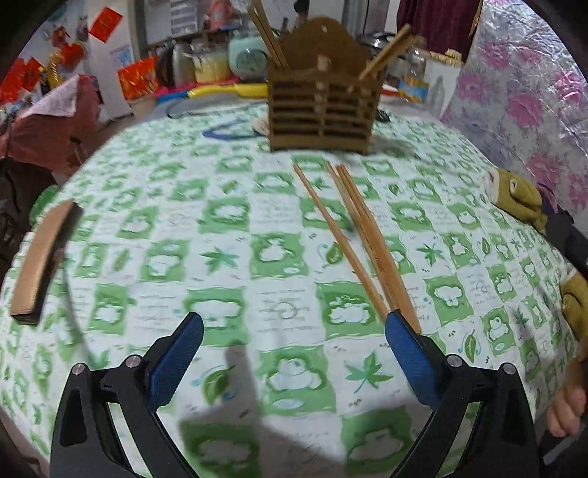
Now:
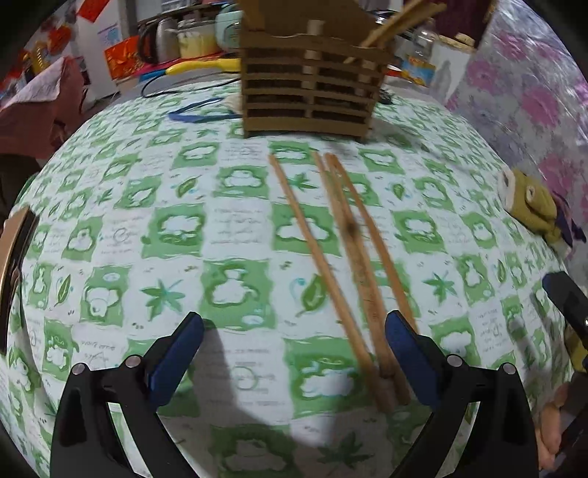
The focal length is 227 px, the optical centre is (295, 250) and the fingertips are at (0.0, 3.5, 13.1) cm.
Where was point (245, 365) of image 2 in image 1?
[287, 300]
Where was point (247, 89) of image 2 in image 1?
[273, 114]
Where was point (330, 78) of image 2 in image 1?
[337, 104]
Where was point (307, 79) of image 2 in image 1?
[319, 105]
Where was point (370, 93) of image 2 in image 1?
[369, 115]
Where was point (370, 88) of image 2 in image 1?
[368, 111]
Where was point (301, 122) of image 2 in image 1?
[315, 139]
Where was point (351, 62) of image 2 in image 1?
[352, 91]
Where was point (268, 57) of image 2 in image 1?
[289, 88]
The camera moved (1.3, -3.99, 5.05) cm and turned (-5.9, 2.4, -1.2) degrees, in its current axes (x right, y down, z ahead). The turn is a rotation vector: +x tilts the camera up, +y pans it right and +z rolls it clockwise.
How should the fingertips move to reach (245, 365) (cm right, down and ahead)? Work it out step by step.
Match in image 1: (287, 300)
Lens distortion: too large to triangulate
Depth ~ 10.3 cm
Right of the camera ~ -2.5 cm
Down from the camera ~ 5.8 cm
Offset = (right, down, depth) - fingertips = (-2.5, 5.8, 10.3) - (0.0, 3.5, 13.1) = (-2.5, 2.3, -2.8) cm
Between the fingers? maybe
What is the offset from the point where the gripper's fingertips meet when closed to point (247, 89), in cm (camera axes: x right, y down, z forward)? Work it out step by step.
Match in image 1: (273, 114)
Lens distortion: too large to triangulate
Depth ~ 17.2 cm
Right of the camera ~ -4.5 cm
Down from the camera ~ -15.2 cm
Offset = (right, down, depth) - fingertips = (-4.5, -15.2, 17.2) - (0.0, 3.5, 13.1) = (-4.5, -18.7, 4.1) cm
Between the fingers? no
